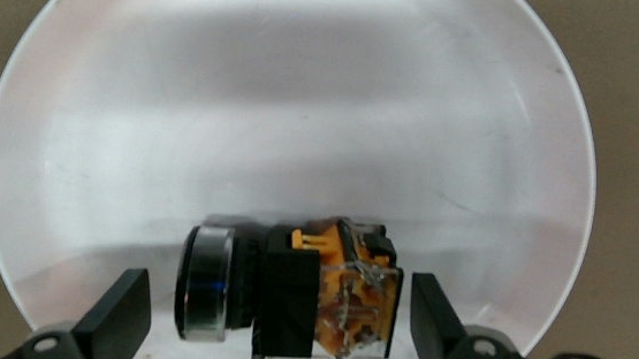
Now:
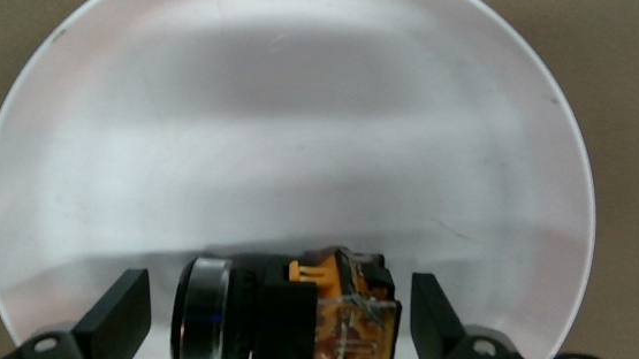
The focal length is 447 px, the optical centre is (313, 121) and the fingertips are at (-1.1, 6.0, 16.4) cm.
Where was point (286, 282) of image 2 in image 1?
[289, 250]
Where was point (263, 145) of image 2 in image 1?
[267, 119]
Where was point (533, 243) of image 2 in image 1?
[532, 217]
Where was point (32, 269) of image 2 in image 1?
[41, 247]
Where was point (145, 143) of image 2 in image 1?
[150, 114]
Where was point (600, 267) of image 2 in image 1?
[598, 239]
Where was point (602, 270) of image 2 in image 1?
[600, 243]
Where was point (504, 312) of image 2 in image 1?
[502, 282]
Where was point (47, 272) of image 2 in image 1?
[55, 249]
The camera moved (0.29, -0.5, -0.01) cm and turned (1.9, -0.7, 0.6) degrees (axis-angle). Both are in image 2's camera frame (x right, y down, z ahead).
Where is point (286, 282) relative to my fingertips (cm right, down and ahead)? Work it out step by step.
In image 1: (289, 250)
Lens distortion: small
With the camera's turn undone = (289, 250) rotated by (-1.9, 0.7, -0.6) degrees = (296, 266)
Parallax in y = 266 - 282 = -16 px
Pixels from centre = 266 - 121 = 145 px
Depth = (focal length × move down - pixels from centre × move ahead) / parallax = (447 × (-0.5) - 145 × (-0.01)) / (-16) = (-223.5 - (-1.45)) / (-16) = -222.05 / (-16) = 13.9 cm
Right of the camera = (x - centre x) × depth / focal length = (286 - 313) × 13.9 / 447 = -0.8 cm
Down from the camera = (y - centre y) × depth / focal length = (282 - 121) × 13.9 / 447 = 5.0 cm
Offset = (right, down, depth) - fingertips = (-0.8, 5.0, 13.9) - (-1.1, 6.0, 16.4) = (0.3, -1.0, -2.5) cm
Would closing now pinch that exact spot? maybe
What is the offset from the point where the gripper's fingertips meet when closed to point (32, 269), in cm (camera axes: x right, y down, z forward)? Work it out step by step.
In image 1: (41, 247)
Lens distortion: too large to triangulate
Depth ≈ 14.4 cm
Right of the camera ≈ -9.2 cm
Down from the camera ≈ 4.8 cm
Offset = (right, down, depth) - fingertips = (-9.2, 4.8, 14.4) - (-1.1, 6.0, 16.4) = (-8.1, -1.2, -2.0) cm
Would closing now pinch that exact spot? no
